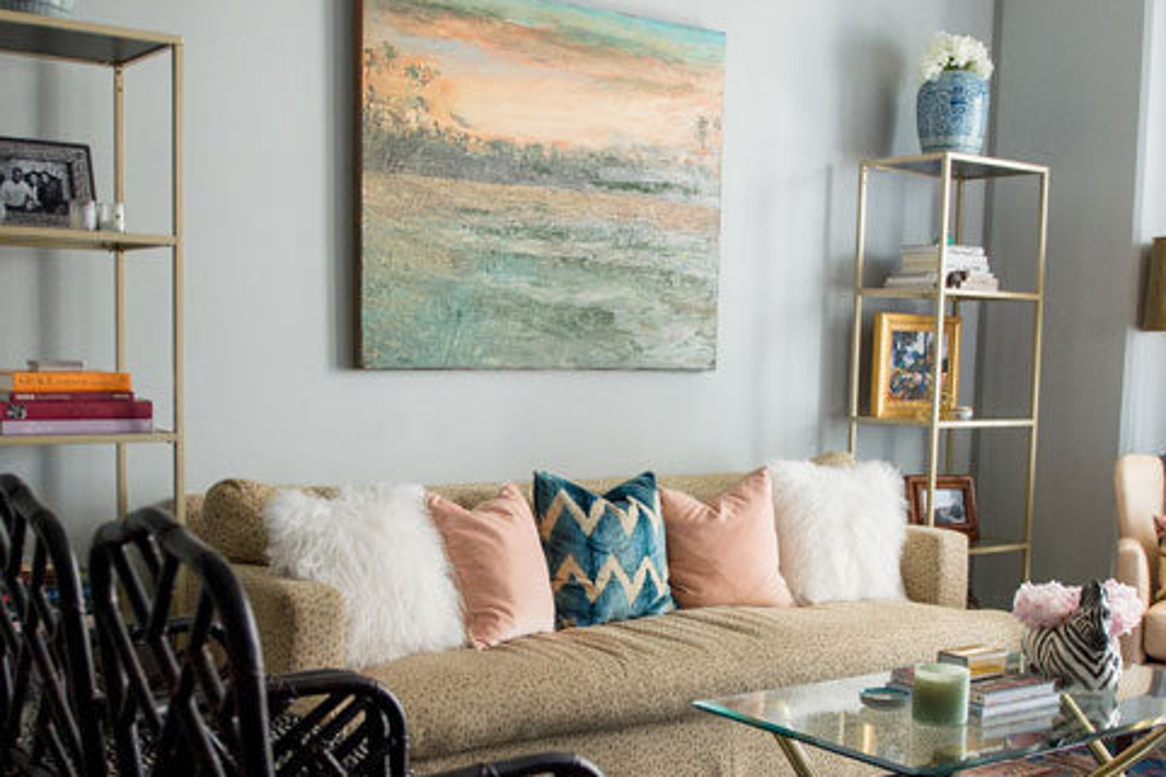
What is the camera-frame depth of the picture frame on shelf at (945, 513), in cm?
534.4
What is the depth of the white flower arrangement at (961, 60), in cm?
501.0
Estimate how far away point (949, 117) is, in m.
5.02
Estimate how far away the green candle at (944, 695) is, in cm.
298.2
